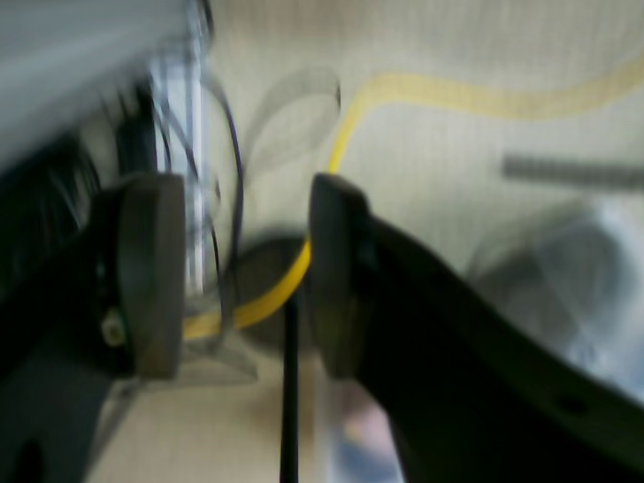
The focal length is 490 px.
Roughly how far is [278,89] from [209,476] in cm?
80.1

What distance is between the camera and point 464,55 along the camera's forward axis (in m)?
0.61

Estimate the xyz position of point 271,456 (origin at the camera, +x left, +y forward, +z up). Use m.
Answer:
(0.104, 0.964, -0.427)

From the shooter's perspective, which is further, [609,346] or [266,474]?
[266,474]

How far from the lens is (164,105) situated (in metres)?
0.59

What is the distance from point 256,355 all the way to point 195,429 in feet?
0.77

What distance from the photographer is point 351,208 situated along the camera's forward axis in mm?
95

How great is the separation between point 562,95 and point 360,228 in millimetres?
641

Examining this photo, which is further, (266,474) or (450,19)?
(266,474)

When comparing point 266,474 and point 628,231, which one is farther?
point 266,474

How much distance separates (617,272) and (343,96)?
0.38 m

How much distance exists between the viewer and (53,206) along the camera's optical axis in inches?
23.30

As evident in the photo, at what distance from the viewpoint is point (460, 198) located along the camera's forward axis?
70.2 centimetres

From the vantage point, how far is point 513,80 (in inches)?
24.79

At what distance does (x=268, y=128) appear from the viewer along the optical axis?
63.7cm

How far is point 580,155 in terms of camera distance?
682 millimetres

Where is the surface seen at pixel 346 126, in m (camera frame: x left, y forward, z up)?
(-0.028, 0.643, 0.151)

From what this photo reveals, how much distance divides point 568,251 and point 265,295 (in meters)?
0.41

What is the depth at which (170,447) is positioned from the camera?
94.9cm

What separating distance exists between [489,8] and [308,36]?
20.7 cm

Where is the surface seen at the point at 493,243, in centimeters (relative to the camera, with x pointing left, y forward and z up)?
(-23.8, 74.0, -0.3)
